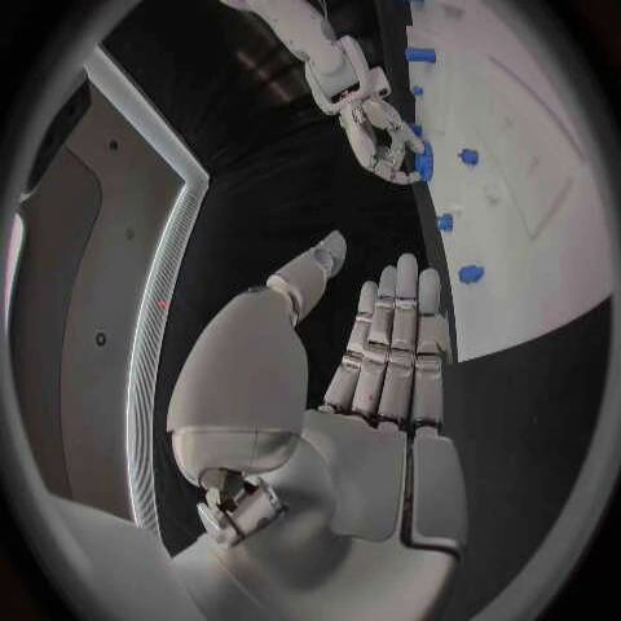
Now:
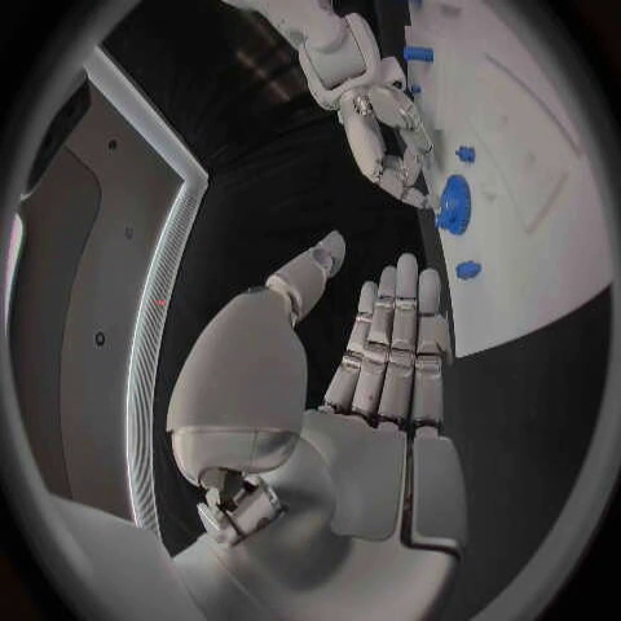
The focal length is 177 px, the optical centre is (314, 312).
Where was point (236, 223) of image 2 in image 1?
[236, 223]
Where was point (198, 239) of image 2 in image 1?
[199, 240]
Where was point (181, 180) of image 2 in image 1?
[182, 181]
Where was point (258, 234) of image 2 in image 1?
[258, 235]
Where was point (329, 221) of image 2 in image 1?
[329, 222]
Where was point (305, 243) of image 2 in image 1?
[306, 244]
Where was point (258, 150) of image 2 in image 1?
[258, 151]
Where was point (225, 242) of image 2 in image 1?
[226, 243]
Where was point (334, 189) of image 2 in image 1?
[335, 190]
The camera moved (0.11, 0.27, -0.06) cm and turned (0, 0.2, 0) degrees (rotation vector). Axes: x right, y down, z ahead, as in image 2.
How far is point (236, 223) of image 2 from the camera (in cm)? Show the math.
Same point in image 1: (236, 223)
Lens distortion: too large to triangulate
Depth by eye ≈ 110.9 cm
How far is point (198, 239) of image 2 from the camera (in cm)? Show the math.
Same point in image 1: (199, 240)
Lens distortion: too large to triangulate
Depth by eye ≈ 126.1 cm
